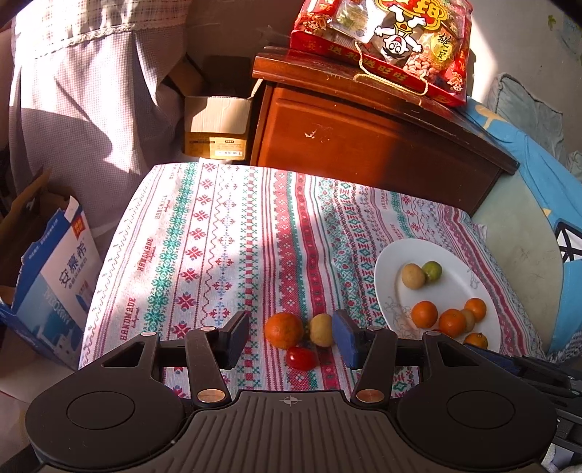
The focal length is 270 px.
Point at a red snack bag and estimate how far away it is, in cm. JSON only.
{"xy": [393, 40], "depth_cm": 38.2}
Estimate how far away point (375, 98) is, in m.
0.30
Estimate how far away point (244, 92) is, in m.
0.66
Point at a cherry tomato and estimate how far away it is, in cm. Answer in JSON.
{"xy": [300, 357], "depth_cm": 20.7}
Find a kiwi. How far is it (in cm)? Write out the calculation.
Pixel: (322, 329)
Edge pixels: (319, 314), (321, 347)
Size in pixels = sqrt((321 - 319)^2 + (347 - 314)^2) = 33 px
True size: about 2.9 cm
Depth = focal length * true size / size in pixels = 270 * 2.9 / 33 = 23.7 cm
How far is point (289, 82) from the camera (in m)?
0.29
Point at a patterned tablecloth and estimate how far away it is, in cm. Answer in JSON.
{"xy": [225, 233], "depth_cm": 29.4}
